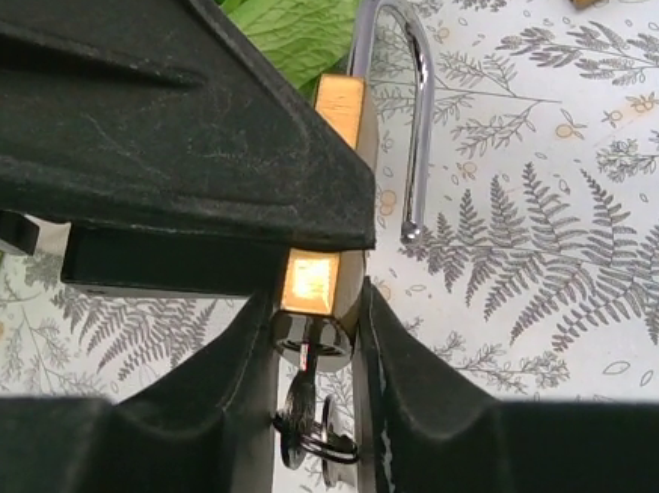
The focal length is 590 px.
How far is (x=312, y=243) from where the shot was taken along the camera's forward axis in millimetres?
92

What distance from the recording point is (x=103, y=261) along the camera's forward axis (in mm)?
157

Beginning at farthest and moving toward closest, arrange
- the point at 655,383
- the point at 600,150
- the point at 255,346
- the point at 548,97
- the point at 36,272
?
the point at 36,272
the point at 548,97
the point at 600,150
the point at 655,383
the point at 255,346

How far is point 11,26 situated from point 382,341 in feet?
0.253

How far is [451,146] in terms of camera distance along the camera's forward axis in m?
0.359

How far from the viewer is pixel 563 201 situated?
0.323 metres

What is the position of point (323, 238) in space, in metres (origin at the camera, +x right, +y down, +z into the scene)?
(-0.001, -0.001, 0.091)

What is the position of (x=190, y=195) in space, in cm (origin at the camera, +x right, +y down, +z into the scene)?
(-2.1, -0.8, 8.7)

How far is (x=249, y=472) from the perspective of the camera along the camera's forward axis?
0.100 metres

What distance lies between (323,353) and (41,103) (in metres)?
0.067

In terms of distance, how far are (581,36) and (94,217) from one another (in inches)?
13.32

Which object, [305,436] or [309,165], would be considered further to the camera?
[305,436]

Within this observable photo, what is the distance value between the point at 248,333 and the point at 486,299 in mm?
239

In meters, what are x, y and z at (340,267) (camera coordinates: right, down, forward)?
(0.002, 0.003, 0.096)

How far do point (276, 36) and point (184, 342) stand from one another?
0.208 m

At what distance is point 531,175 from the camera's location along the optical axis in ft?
1.095

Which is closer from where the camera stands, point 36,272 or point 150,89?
point 150,89

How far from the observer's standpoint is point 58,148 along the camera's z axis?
88 mm

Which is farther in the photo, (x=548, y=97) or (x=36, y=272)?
(x=36, y=272)

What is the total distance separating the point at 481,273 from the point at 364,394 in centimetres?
22.1

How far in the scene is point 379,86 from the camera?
1.289 ft

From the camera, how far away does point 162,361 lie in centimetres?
40.3

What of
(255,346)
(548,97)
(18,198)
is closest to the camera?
(18,198)
